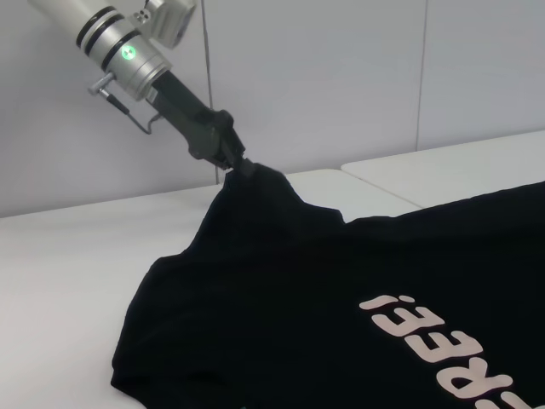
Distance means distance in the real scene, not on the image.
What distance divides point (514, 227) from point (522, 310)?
0.19 m

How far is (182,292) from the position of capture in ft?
1.57

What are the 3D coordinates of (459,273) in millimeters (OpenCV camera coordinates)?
(177, 66, 506)

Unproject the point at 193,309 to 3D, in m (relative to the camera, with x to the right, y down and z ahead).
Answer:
(-0.073, 0.091, 0.451)

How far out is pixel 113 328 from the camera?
44.5 cm

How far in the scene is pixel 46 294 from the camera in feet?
1.65

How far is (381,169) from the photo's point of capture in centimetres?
86.8

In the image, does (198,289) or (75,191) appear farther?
(75,191)

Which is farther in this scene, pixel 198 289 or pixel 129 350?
pixel 198 289

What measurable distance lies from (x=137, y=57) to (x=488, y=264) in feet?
1.40

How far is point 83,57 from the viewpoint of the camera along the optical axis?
0.69m

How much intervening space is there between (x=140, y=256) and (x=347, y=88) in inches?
18.76

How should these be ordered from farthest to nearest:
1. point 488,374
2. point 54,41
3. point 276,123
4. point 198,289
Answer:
1. point 276,123
2. point 54,41
3. point 198,289
4. point 488,374

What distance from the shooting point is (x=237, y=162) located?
1.993 feet

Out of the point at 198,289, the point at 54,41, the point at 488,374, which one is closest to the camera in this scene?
the point at 488,374

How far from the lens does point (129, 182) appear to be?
2.548ft

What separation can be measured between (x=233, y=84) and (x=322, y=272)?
0.39 metres

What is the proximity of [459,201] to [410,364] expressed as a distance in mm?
375

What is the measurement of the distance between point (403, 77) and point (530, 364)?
0.64 m

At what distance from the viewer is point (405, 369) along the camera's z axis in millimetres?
367

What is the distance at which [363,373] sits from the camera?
1.195ft

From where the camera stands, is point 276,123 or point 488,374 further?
point 276,123

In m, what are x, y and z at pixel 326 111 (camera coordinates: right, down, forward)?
(0.083, -0.160, 0.873)
